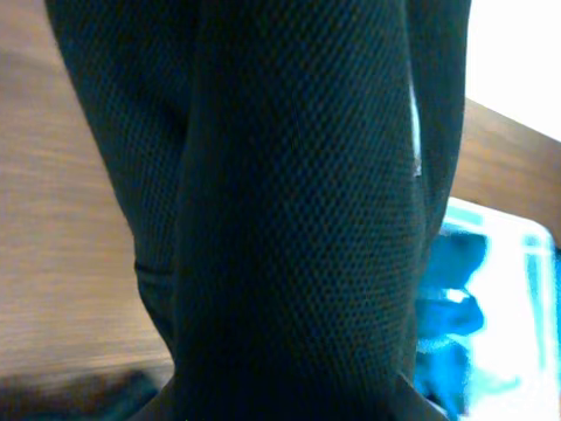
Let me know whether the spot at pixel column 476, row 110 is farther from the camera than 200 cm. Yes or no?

no

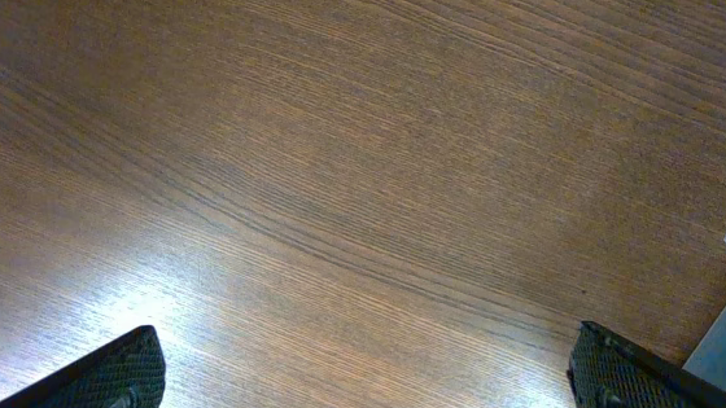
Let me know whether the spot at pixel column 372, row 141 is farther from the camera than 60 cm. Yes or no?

no

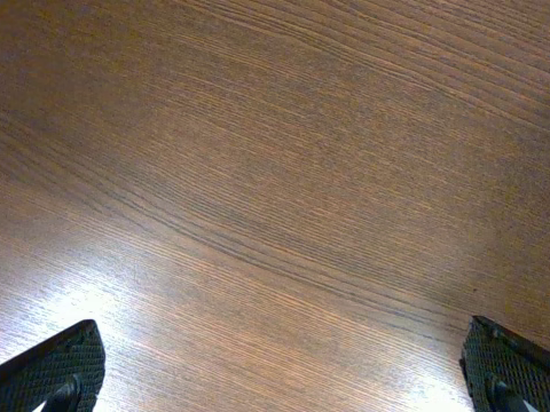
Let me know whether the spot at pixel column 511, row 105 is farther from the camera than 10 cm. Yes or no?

yes

